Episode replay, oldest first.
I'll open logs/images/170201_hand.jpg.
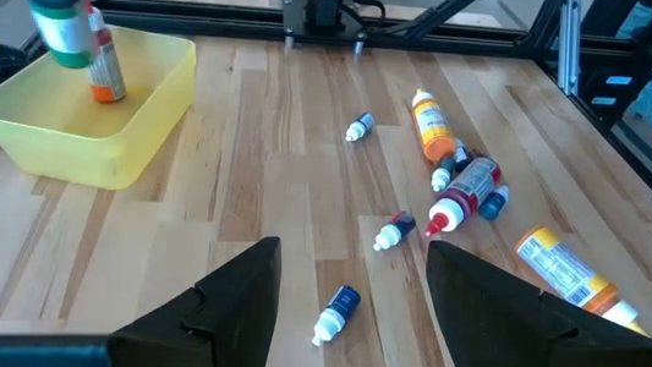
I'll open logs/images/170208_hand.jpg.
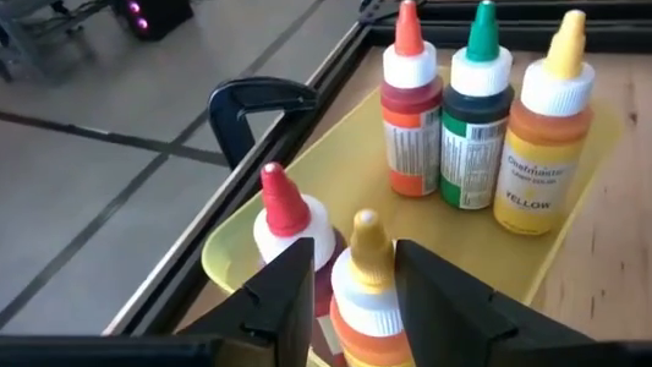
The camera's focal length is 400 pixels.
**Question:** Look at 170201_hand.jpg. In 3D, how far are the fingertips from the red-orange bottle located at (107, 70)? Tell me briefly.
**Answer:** Around 43 cm to the red-orange bottle located at (107, 70).

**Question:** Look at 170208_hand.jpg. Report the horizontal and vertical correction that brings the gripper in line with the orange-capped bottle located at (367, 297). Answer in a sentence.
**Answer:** Correction is 0 cm to the right and 1 cm down.

